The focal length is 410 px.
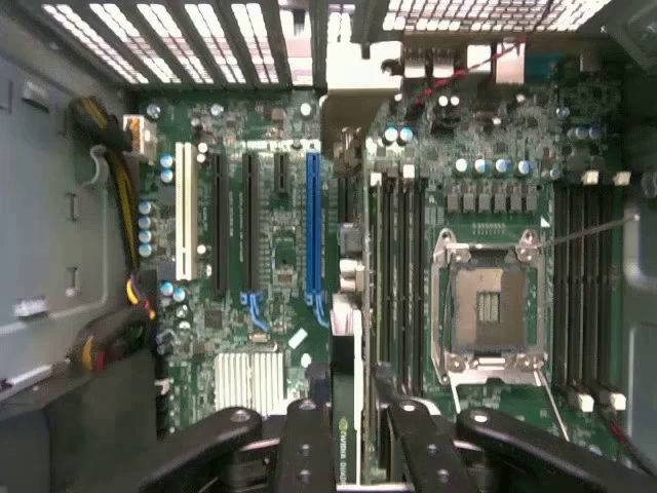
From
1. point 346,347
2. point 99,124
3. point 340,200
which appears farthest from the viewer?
point 340,200

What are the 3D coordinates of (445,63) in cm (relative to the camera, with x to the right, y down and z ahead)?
(7.3, -11.8, 25.0)

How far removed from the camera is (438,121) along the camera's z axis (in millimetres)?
258

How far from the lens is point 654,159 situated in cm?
24.6

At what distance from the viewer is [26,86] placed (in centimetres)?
17.5

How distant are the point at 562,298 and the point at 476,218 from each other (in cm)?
7.7

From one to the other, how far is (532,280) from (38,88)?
0.297m

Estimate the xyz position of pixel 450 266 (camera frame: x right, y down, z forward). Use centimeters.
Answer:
(8.1, 1.0, 26.6)

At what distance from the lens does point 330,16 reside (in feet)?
0.590

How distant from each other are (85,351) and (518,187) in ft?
0.892

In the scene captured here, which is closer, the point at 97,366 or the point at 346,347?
the point at 346,347

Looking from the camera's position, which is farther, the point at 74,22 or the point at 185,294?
the point at 185,294

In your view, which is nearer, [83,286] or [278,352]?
[83,286]

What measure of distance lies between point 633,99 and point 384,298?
0.681 ft

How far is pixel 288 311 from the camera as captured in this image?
10.50 inches

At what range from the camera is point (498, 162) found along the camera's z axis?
0.259 m

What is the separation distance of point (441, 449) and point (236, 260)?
0.203 meters

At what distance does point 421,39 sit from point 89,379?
0.252 m

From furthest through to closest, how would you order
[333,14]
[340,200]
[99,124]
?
[340,200], [99,124], [333,14]

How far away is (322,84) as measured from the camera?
0.848 feet

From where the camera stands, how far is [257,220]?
26.4 centimetres

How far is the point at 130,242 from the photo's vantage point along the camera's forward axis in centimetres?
25.6

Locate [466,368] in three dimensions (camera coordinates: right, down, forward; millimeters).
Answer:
(91, 76, 263)
